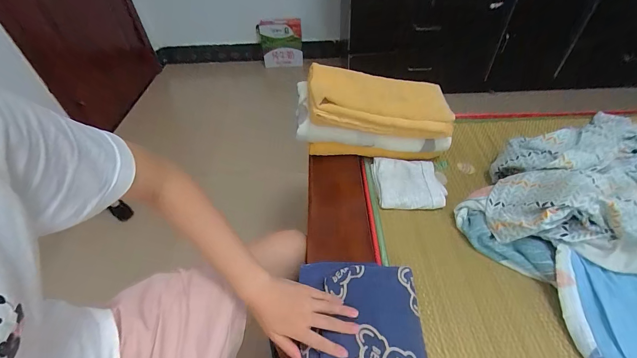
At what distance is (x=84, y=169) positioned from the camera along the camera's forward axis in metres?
0.272

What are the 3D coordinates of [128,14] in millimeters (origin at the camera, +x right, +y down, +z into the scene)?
(-1044, -905, 1650)

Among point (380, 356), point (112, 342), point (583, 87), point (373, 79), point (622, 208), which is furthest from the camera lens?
point (583, 87)

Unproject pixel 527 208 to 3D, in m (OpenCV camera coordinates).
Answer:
(0.358, 0.051, 0.512)

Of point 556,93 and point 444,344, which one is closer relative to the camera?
point 444,344

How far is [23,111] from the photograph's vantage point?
21.8cm

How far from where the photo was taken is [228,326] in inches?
17.04

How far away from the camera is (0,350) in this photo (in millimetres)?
194

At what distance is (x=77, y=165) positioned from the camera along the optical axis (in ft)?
0.869

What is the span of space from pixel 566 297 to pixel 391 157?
40.7 cm

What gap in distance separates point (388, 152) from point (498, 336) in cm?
40.7

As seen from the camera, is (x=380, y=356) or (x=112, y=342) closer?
(x=112, y=342)

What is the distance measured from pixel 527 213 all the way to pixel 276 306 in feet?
1.447

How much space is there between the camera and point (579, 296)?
1.537 feet

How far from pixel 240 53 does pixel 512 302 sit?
203.3cm

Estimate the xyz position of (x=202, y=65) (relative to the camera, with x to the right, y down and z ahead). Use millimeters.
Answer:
(-806, -785, 2075)

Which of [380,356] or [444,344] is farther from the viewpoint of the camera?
[444,344]

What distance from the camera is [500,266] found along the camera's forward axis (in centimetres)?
55.0

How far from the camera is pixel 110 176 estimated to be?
0.302 meters

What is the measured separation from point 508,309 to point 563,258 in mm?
123

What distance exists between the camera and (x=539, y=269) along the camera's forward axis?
20.06 inches

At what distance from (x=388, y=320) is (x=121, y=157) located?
0.422 m

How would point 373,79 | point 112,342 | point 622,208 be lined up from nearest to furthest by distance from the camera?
point 112,342
point 622,208
point 373,79
